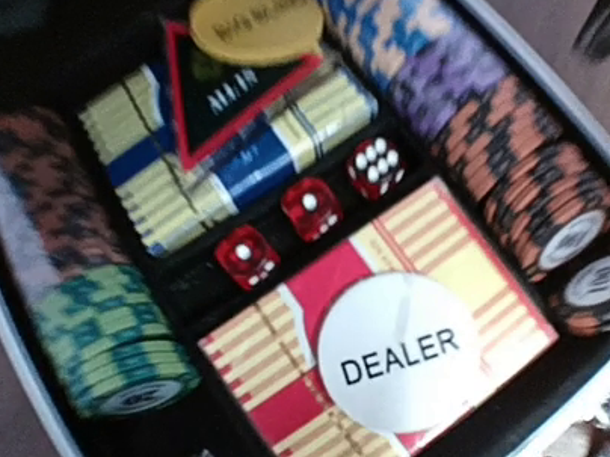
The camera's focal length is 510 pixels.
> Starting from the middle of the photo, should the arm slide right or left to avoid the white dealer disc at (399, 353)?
left
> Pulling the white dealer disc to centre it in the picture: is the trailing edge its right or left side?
right
